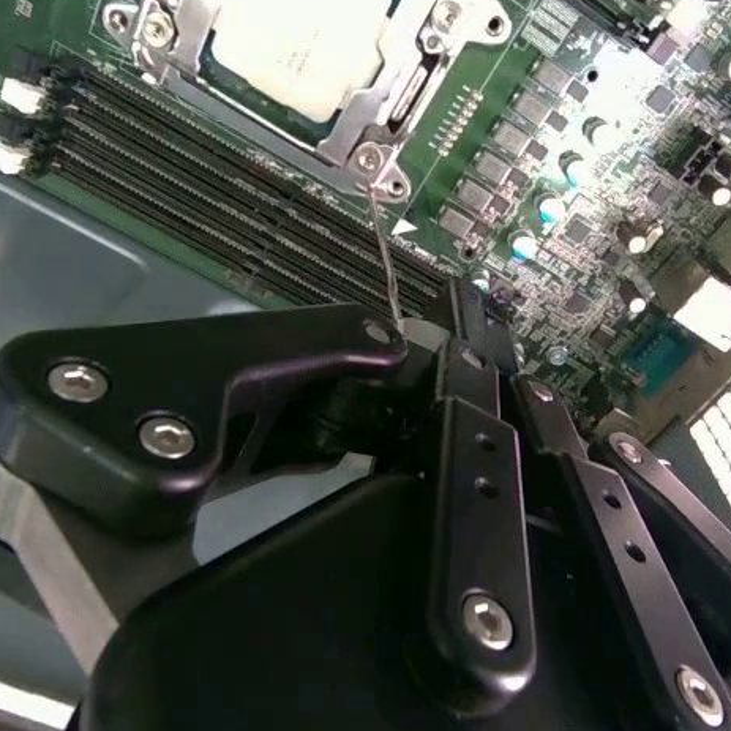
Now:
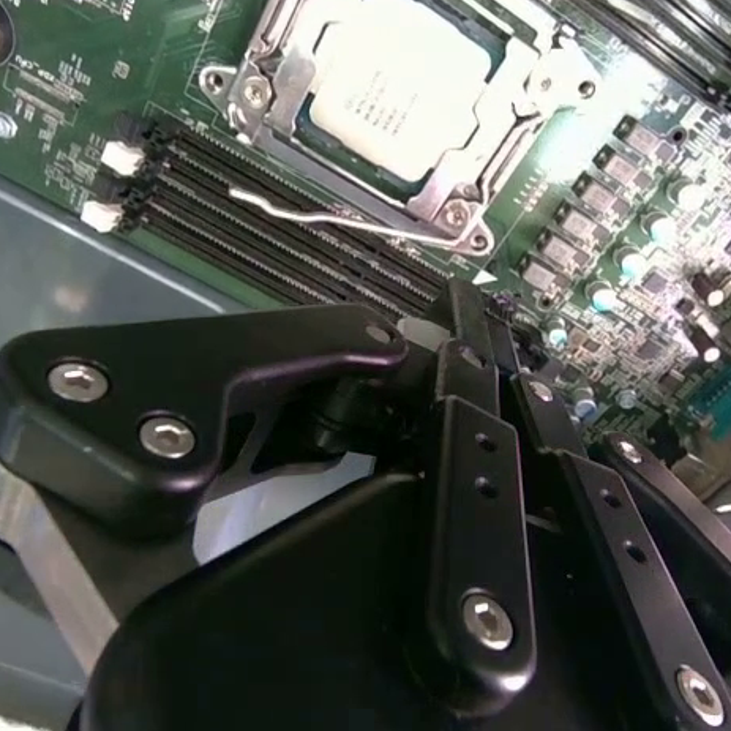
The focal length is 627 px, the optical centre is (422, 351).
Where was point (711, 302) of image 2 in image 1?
[633, 249]
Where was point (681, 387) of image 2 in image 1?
[613, 343]
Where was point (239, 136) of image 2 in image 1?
[144, 76]
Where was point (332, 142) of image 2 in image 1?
[240, 84]
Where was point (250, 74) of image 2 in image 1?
[151, 11]
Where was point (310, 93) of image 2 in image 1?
[211, 31]
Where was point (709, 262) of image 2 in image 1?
[633, 210]
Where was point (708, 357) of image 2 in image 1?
[633, 309]
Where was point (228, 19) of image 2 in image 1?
out of view
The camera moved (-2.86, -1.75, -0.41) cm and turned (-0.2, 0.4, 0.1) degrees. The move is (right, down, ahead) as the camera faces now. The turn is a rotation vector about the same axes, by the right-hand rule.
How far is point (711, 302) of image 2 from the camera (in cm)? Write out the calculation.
In image 1: (633, 249)
Lens distortion: small
With the camera's turn undone = (633, 249) rotated by (0.2, -0.4, -0.1) degrees = (628, 247)
Parallax in x = 628 - 711 = -83 px
Pixels from centre = 628 - 422 = 206 px
Depth = (focal length * move right - pixels from centre * move ahead) / parallax = (627 * (-2.86) - 206 * (-0.41)) / (-83) = (-1793.22 - (-84.46)) / (-83) = -1708.76 / (-83) = 20.6 cm
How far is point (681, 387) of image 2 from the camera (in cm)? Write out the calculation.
In image 1: (613, 343)
Lens distortion: small
With the camera's turn undone = (613, 343) rotated by (0.2, -0.4, -0.1) degrees = (608, 341)
Parallax in x = 608 - 681 = -73 px
Pixels from centre = 608 - 422 = 186 px
Depth = (focal length * move right - pixels from centre * move ahead) / parallax = (627 * (-2.86) - 186 * (-0.41)) / (-73) = (-1793.22 - (-76.26)) / (-73) = -1716.96 / (-73) = 23.5 cm
